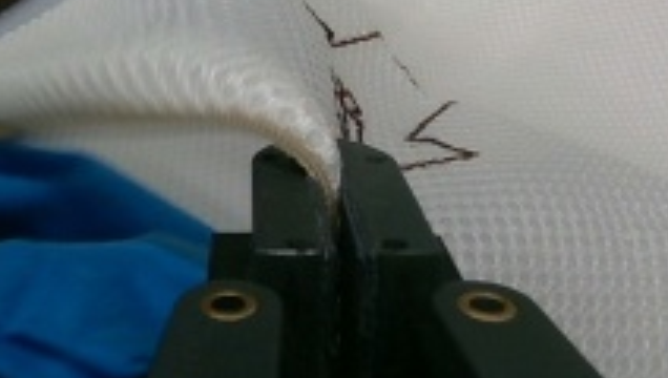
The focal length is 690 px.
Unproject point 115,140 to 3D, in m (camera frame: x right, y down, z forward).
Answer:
(-0.047, -0.010, 0.142)

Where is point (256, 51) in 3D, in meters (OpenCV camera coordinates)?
(-0.015, -0.026, 0.130)

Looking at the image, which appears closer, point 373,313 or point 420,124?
point 373,313

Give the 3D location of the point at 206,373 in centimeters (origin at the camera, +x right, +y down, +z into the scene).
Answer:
(-1.1, 1.6, 6.1)

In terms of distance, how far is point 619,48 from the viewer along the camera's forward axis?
250 mm

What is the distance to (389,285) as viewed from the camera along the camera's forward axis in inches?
3.12

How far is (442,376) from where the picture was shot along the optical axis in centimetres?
6.9

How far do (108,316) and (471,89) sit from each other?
17.3 centimetres

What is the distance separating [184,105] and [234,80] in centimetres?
1.2

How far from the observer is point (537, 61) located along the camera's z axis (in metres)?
0.25

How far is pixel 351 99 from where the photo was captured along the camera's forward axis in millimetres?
227

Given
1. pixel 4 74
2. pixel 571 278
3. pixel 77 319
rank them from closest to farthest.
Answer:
pixel 77 319 < pixel 4 74 < pixel 571 278

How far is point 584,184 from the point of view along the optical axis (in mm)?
189

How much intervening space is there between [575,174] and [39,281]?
0.15 metres

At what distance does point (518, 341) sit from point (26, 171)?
0.11 metres

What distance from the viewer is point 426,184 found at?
0.624ft

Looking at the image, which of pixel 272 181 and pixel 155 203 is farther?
pixel 155 203

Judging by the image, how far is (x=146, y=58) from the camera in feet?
0.42

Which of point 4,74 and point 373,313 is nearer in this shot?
point 373,313

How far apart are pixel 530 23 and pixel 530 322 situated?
20.8cm

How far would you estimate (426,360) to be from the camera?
0.07 meters

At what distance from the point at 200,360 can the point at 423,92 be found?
185 mm

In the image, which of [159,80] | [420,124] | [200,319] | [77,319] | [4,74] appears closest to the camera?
[200,319]
